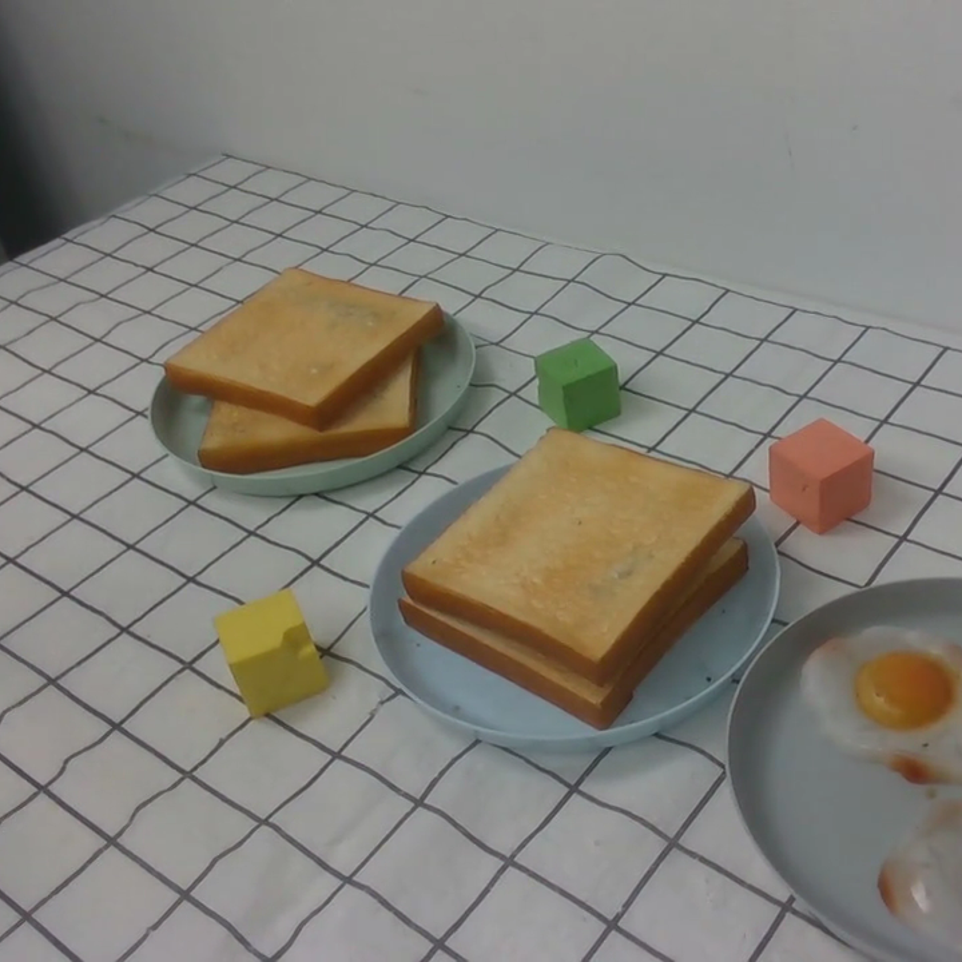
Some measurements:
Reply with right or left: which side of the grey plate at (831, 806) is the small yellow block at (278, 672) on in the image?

left

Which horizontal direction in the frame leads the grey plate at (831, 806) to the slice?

left

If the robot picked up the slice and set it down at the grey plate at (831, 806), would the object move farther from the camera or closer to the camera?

closer

